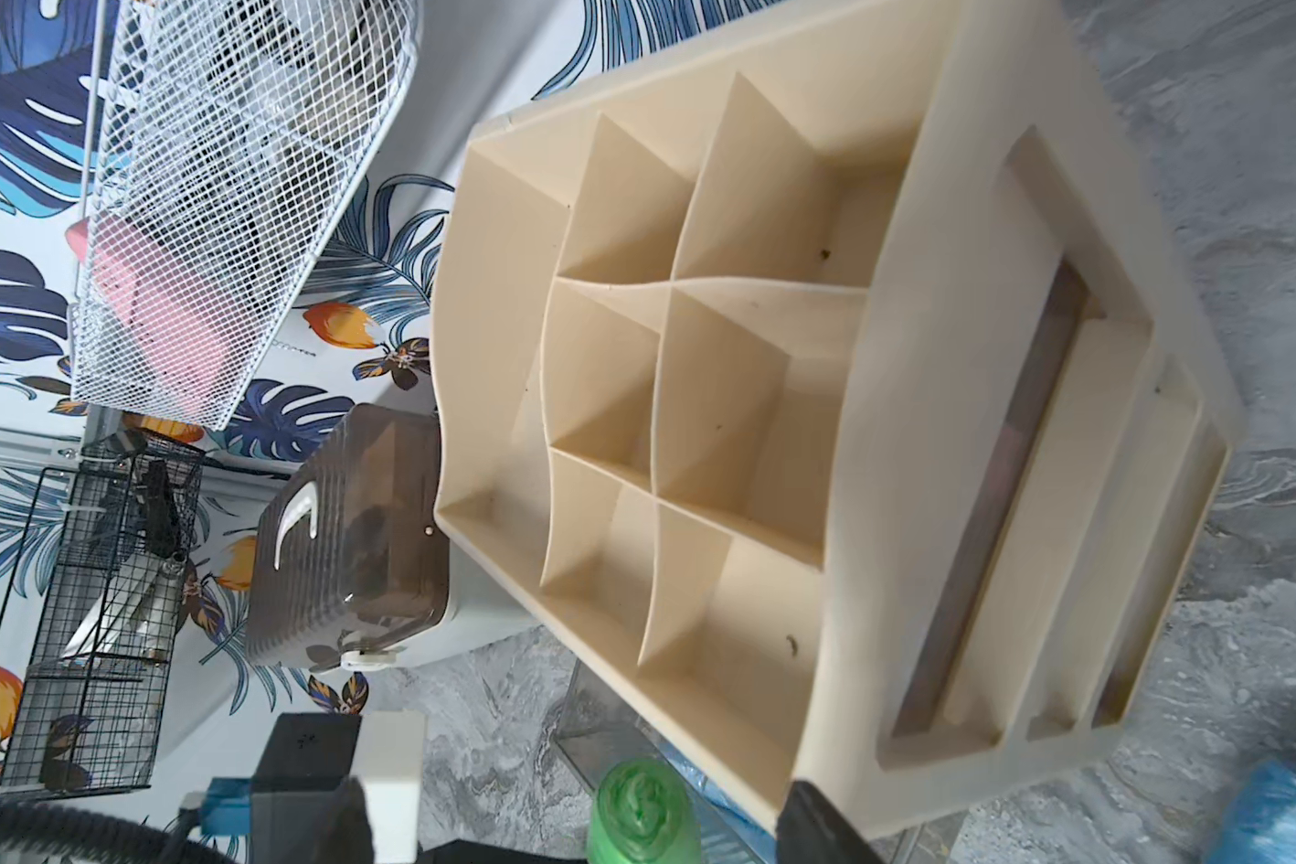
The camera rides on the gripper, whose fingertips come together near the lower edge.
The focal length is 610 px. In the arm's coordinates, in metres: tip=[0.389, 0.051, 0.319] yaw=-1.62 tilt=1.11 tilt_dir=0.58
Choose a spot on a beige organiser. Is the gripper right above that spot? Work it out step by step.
Beige organiser: at (834, 304)
Where the gripper would land: (1092, 755)
Gap right in the picture: about 0.034 m, after correcting for the viewing angle (in raw pixels, the point is left of the landing spot)
Gap up in the picture: about 0.086 m
Picture right, in the arm's axes = (cos(yaw), sin(yaw)) = (cos(-1.62), sin(-1.62)) = (-0.049, -0.999)
Picture up, in the arm's axes = (-sin(yaw), cos(yaw)) = (0.999, -0.049)
Move = gap right * picture right + gap up * picture up = 0.034 * (-0.049, -0.999) + 0.086 * (0.999, -0.049) = (0.084, -0.038) m
Goal = tip + move = (0.389, 0.051) + (0.084, -0.038) = (0.473, 0.013) m
Distance to move = sqrt(0.084^2 + (-0.038)^2) = 0.092 m
Lined up (within 0.02 m)? 0.092 >= 0.02, so no
